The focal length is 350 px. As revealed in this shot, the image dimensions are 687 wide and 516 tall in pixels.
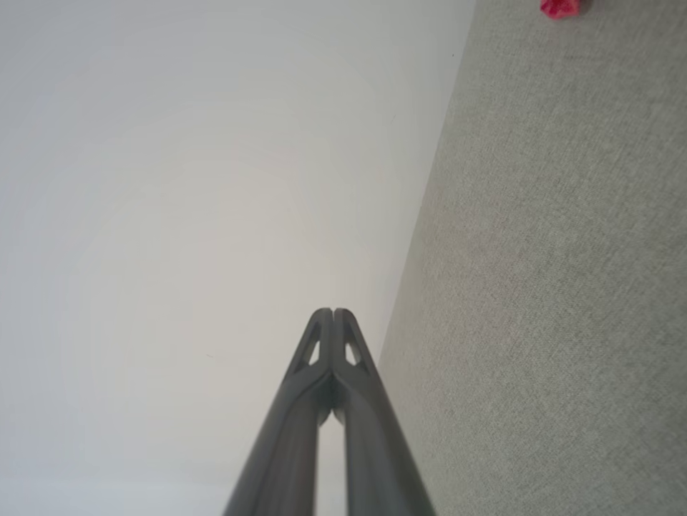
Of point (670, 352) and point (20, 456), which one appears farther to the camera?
point (20, 456)

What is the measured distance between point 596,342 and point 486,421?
101mm

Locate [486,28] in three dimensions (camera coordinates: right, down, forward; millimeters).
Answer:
(112, -180, 279)

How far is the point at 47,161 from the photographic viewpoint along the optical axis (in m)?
0.46

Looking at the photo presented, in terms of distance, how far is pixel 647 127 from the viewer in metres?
0.14

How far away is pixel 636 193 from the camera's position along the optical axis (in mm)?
139

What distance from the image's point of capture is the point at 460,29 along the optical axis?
47.6 cm

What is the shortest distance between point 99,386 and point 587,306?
2.632ft

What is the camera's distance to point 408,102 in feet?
1.70

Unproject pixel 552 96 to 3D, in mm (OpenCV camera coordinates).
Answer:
(110, -85, 189)

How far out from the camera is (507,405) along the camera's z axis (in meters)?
0.21

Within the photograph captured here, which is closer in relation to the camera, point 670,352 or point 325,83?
point 670,352

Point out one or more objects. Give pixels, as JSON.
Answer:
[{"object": "garment", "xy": [559, 6]}]

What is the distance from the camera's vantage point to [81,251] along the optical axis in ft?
1.75

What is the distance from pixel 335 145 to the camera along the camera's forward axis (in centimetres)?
53.6

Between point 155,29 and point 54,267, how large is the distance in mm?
392

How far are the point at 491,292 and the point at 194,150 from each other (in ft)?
1.47
